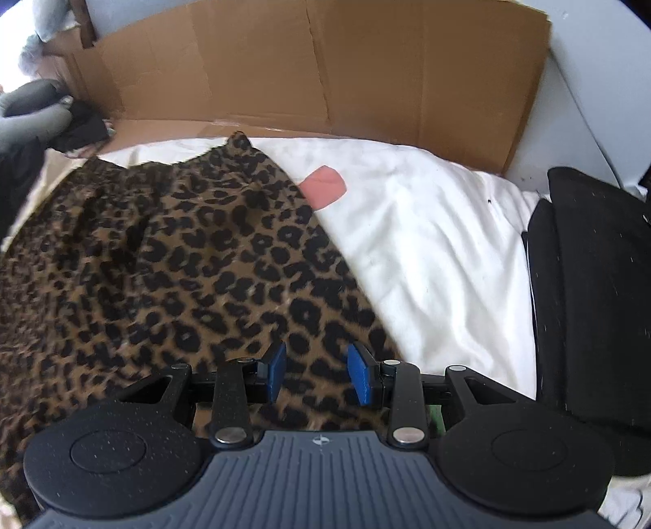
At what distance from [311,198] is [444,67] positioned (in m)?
0.212

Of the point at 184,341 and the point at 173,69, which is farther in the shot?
the point at 173,69

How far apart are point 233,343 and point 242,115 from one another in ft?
1.209

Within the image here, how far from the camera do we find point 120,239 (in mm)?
258

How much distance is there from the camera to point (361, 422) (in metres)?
0.171

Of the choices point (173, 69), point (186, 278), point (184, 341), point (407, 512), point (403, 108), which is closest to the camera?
point (407, 512)

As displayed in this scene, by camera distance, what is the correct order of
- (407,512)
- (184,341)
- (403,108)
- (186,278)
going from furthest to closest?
(403,108)
(186,278)
(184,341)
(407,512)

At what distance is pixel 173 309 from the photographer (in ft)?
0.728

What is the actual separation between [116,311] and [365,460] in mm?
264

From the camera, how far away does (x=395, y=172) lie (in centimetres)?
29.9

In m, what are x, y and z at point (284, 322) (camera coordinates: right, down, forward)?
(-0.027, 0.036, 0.219)

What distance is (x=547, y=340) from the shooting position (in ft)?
0.601

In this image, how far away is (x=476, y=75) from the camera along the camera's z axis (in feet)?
0.807

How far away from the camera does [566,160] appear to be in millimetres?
270

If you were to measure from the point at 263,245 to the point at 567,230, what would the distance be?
28.2 centimetres

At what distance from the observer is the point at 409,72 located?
0.276 m

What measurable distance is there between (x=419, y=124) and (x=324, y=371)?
309 millimetres

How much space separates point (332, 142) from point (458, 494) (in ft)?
1.171

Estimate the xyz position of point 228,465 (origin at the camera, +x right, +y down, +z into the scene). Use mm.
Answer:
(-17, 36, 46)

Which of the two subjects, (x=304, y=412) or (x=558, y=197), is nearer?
(x=304, y=412)

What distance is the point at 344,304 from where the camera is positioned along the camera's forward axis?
215 mm

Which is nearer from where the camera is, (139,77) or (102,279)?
(102,279)

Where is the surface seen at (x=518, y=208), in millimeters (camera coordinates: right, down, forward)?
(207, -68, 264)
